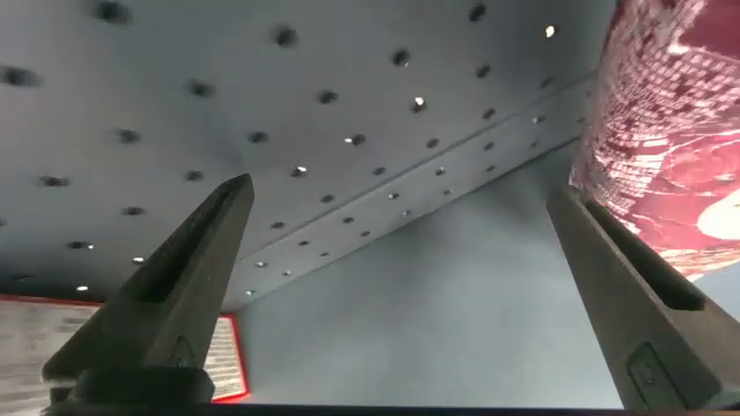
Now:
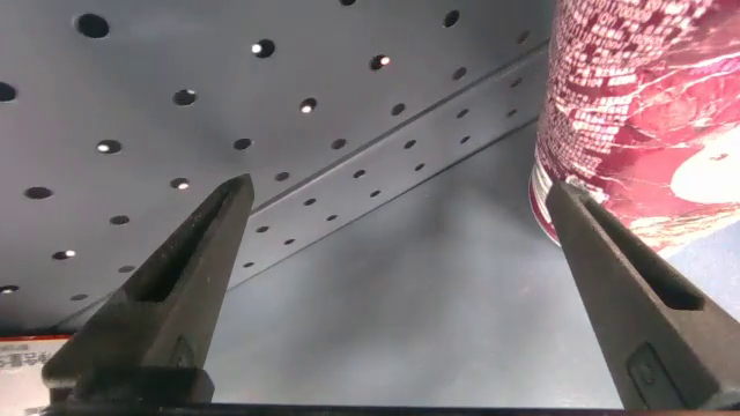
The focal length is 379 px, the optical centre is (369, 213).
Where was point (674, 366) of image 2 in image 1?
on the gripper
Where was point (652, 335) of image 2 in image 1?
on the gripper
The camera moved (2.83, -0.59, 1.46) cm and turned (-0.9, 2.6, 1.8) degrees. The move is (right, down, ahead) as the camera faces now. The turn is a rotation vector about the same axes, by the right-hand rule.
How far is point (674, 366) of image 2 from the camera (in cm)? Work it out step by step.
In image 1: it moves with the camera, so can't triangulate
Depth by eye: about 7.3 cm
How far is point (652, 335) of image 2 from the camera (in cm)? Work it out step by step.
In image 1: it moves with the camera, so can't triangulate
Depth by eye: about 7.9 cm
